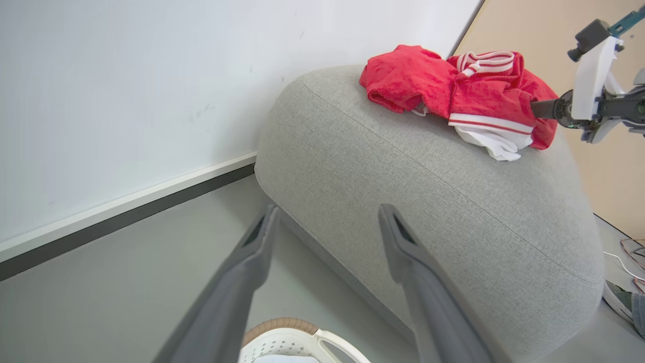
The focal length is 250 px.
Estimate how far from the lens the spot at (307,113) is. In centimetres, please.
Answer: Around 38.2 centimetres.
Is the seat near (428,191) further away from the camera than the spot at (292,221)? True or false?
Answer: false
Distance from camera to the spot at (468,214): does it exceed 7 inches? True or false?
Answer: true
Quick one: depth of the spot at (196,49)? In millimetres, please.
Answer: Its depth is about 371 millimetres.
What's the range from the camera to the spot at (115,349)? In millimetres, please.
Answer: I'd estimate 332 millimetres.
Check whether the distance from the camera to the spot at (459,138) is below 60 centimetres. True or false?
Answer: true
